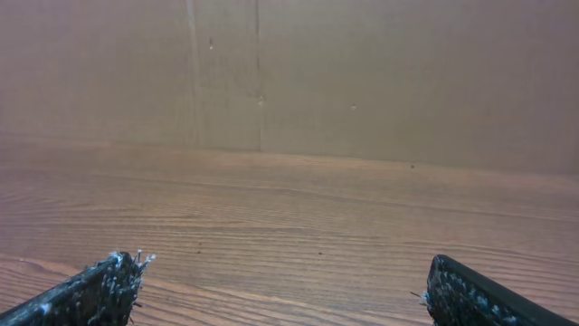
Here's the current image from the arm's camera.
**Compute the depth of point 315,192 in camera coordinates. (in inches) No need to be exact. Number only.**
20

**Report the point-to-point distance between point 504,275 and point 543,54. (in inches) No need to be exact. Number only.**
16

**How far is point 450,119 located from point 551,110? (in inches) No need to be exact. Number only.**
7

